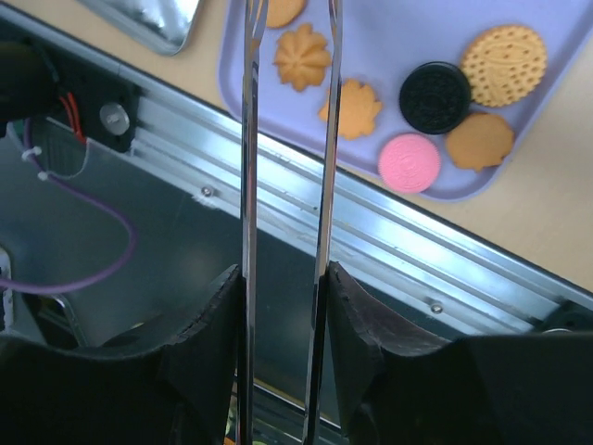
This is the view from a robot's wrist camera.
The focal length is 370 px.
<question>Suppose a fan blew on the tray seen at column 392, row 37 from the side that faces the centre of the picture. Which way would it get pushed, left or right?
A) right
B) left</question>
<answer>A</answer>
<question>If this photo were rotated 180 degrees, would the tray seen at column 392, row 37 end up right of centre?
A) no
B) yes</question>
<answer>A</answer>
